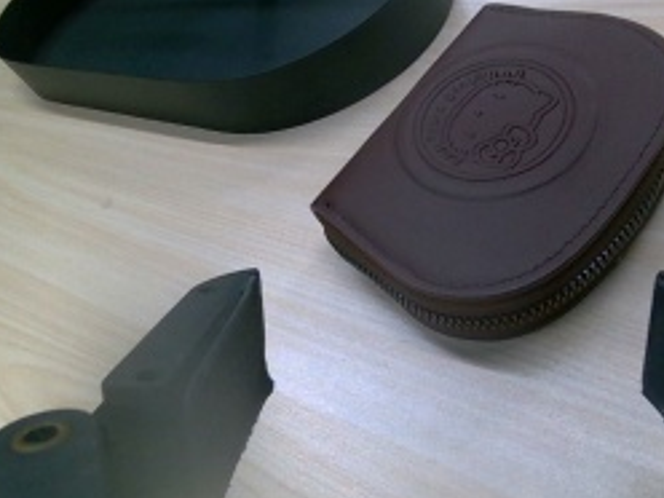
When pixel (512, 14) and pixel (483, 362) are compared by camera distance, the farther is pixel (512, 14).
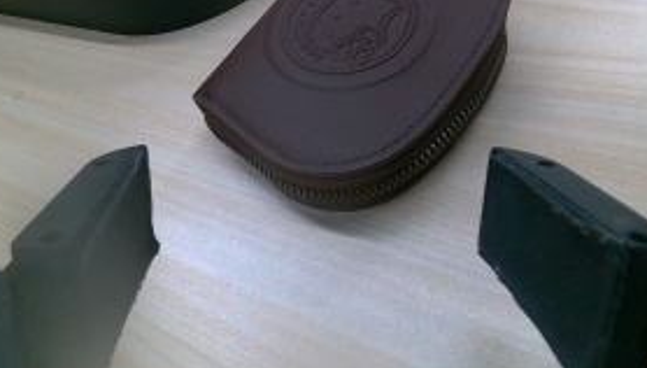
When pixel (64, 331) and pixel (117, 92) are compared by camera distance, the farther is pixel (117, 92).
